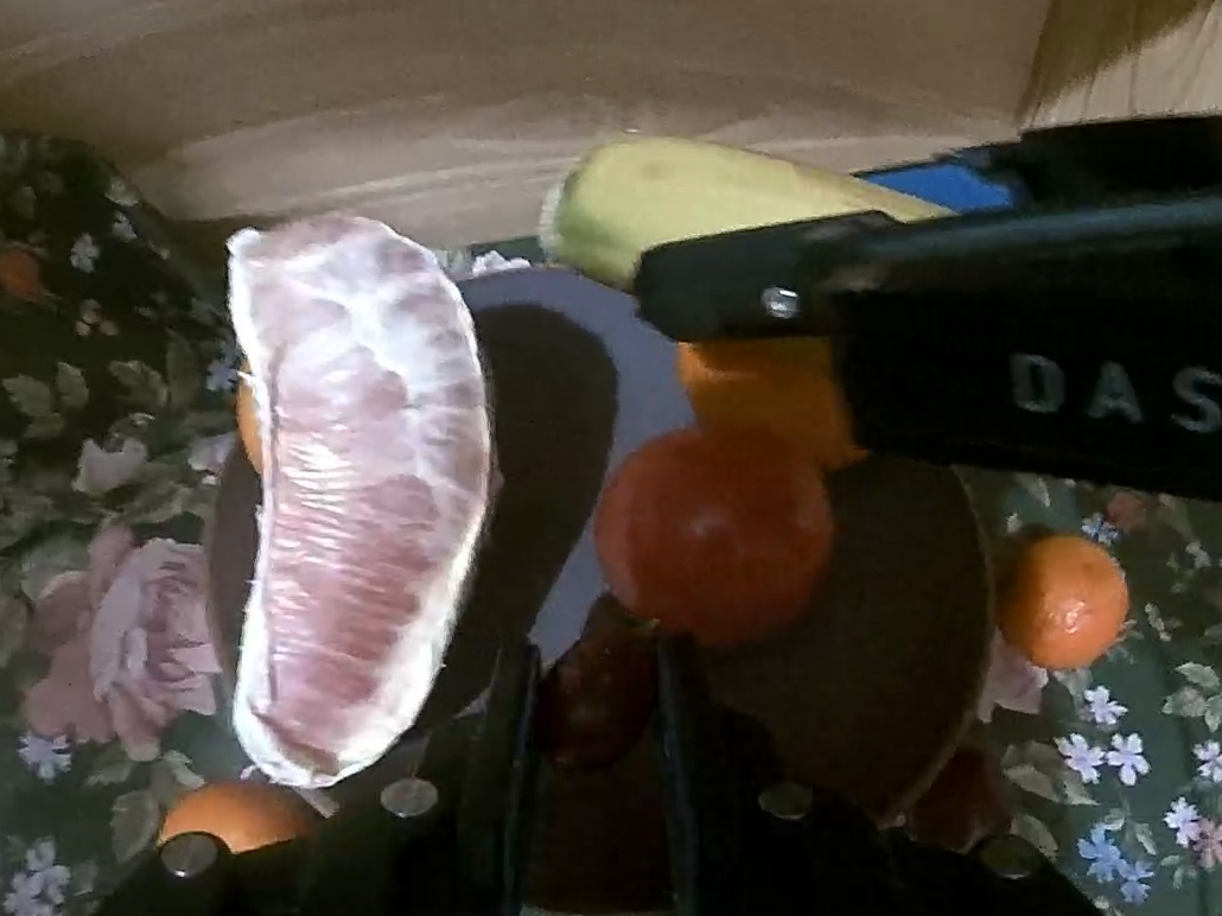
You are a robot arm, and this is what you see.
If the photo were rotated 90 degrees clockwise, which would be further right: the whole orange at pixel (1067, 596) or the pink peeled pomelo wedge?
A: the whole orange
B: the pink peeled pomelo wedge
B
From the camera's angle, does the red tomato at pixel (711, 526) head right if it's pushed at the pink peeled pomelo wedge?
A: no
B: yes
A
Treating the picture as a map oriented with north at the top, which is further south: the pink peeled pomelo wedge or the red tomato at pixel (711, 526)?
A: the pink peeled pomelo wedge
B: the red tomato
B
If a cover slid in from the right edge of the image, would the pink peeled pomelo wedge be hidden after or before the red tomato at pixel (711, 526)?
A: before
B: after
B
Would the whole orange at pixel (1067, 596) be in the half of this photo touching the neighbouring image if the neighbour went on the left?
A: no
B: yes
A
